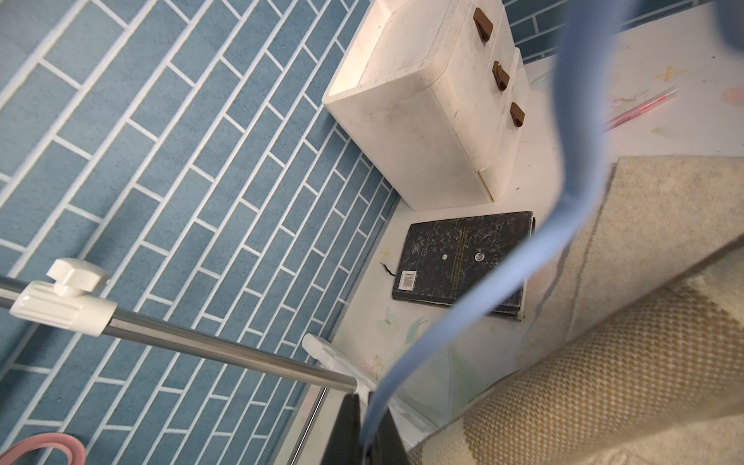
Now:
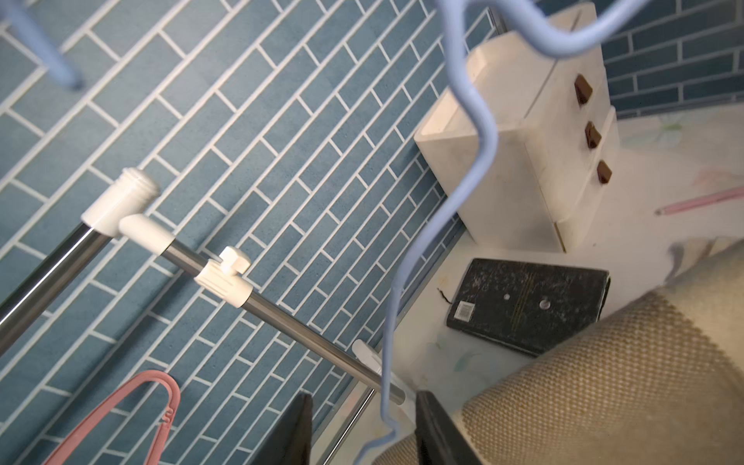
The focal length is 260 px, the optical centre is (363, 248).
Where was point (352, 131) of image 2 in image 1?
[252, 101]
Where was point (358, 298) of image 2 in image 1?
[298, 291]
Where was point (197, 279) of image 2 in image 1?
[12, 312]
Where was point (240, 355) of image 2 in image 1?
[163, 385]
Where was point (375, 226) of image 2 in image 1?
[303, 208]
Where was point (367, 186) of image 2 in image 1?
[284, 165]
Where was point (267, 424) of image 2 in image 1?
[218, 451]
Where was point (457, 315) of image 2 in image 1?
[401, 286]
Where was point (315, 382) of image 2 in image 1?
[267, 391]
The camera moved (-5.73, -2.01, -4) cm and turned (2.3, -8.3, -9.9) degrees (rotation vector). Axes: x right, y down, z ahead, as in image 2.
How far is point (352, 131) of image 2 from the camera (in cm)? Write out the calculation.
In image 1: (252, 101)
Lens distortion: small, but non-square pixels can throw off triangulation
Depth by eye ~ 49.3 cm
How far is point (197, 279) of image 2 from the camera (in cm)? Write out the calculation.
In image 1: (12, 312)
Lens distortion: small
Without the rotation = (12, 312) rotated by (-2.3, 8.3, 9.9) degrees = (95, 263)
Shift in x = 95 - 197 = -102 px
Pixels from centre = 95 - 363 = -268 px
Depth = (focal length * move right - pixels from centre * move ahead) / shift = (260 * (-5.73) - (-268) * (-4)) / (-102) = (-1489.8 - 1072) / (-102) = -2561.8 / (-102) = 25.1 cm
